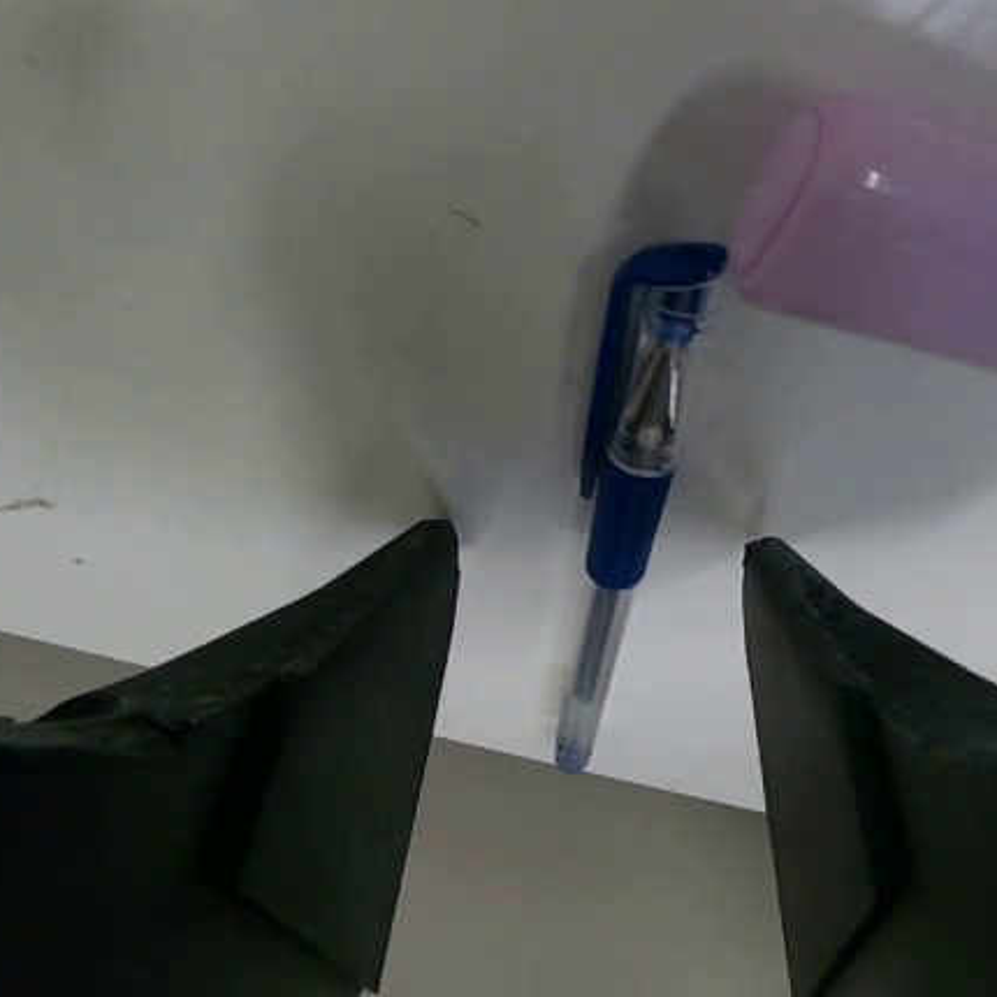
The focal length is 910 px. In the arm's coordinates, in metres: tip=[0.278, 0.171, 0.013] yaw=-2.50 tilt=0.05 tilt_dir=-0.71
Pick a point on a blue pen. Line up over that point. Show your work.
Blue pen: at (661, 295)
Going straight down, the gripper lands at: (595, 550)
Error right in the picture ≈ 0.009 m
Error up in the picture ≈ 0.054 m
Picture right, in the arm's axes = (cos(yaw), sin(yaw)) = (cos(-2.50), sin(-2.50)) = (-0.801, -0.598)
Picture up, in the arm's axes = (-sin(yaw), cos(yaw)) = (0.598, -0.801)
Move = error right × picture right + error up × picture up = 0.009 × (-0.801, -0.598) + 0.054 × (0.598, -0.801) = (0.025, -0.049) m
Goal = tip + move = (0.278, 0.171) + (0.025, -0.049) = (0.303, 0.122) m
Length of the move = √(0.025² + (-0.049)²) = 0.055 m
Lined up before moving (within 0.02 m)? 0.055 ≥ 0.02, so no
